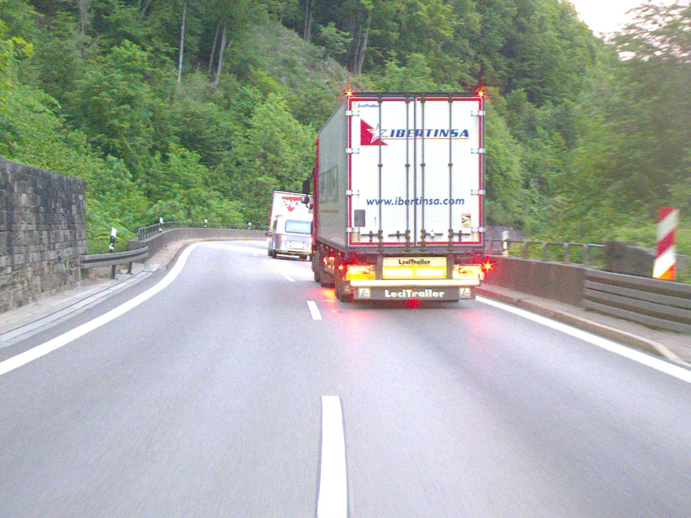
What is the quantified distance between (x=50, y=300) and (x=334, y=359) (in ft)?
39.3

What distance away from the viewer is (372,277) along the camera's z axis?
28439mm

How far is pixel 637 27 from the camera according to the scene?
4333cm

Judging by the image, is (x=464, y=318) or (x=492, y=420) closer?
(x=492, y=420)

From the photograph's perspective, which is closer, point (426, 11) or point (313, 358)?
point (313, 358)

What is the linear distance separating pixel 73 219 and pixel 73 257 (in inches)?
33.5

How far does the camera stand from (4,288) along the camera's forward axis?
993 inches

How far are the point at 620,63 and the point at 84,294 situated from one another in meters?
15.9

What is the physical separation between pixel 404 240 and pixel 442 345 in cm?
751

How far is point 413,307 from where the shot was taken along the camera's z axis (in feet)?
99.3

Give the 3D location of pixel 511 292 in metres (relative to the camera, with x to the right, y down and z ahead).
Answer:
(3.53, 0.72, 34.15)

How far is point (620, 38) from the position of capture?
1676 inches

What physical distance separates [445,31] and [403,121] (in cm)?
172

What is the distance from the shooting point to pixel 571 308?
2796cm

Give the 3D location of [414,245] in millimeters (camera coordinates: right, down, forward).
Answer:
(1218, -234, 28243)

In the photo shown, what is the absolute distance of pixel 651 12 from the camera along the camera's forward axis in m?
44.0

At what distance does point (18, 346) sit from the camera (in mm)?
20853

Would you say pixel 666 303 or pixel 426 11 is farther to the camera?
pixel 426 11

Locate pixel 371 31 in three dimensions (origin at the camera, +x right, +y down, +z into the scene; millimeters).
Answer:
(456, -3955, 28042)

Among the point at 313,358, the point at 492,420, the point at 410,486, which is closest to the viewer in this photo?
the point at 410,486

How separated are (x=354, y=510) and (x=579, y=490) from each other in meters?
1.58

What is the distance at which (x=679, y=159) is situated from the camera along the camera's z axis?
150 ft

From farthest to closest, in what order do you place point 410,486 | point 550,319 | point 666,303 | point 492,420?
point 550,319 > point 666,303 > point 492,420 > point 410,486
